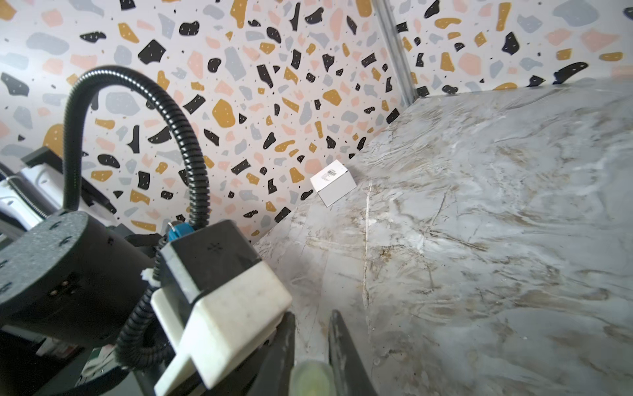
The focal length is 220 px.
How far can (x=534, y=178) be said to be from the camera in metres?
0.32

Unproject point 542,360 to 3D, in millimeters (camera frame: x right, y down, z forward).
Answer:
(208, 138, 200)

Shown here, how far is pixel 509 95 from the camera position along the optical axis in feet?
1.58

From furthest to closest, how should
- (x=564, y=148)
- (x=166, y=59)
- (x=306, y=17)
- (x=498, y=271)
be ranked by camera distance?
(x=306, y=17), (x=166, y=59), (x=564, y=148), (x=498, y=271)

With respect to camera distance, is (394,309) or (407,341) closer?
(407,341)

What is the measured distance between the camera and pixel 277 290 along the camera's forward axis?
0.284 feet

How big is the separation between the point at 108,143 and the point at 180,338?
62.2cm

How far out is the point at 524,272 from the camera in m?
0.25

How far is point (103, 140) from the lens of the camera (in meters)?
0.51

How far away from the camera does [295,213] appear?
2.062ft

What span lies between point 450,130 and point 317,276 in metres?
0.43

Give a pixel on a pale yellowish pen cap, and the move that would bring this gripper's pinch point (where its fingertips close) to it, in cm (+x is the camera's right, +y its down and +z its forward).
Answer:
(310, 377), offset (-0.1, -0.3, -3.2)

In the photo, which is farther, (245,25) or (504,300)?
(245,25)

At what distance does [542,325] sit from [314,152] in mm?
590

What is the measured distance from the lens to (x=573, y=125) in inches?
13.79

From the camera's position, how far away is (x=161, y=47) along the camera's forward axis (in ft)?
1.66

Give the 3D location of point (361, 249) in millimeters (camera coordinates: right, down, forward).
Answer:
(91, 90, 406)

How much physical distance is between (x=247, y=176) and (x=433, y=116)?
1.761 ft
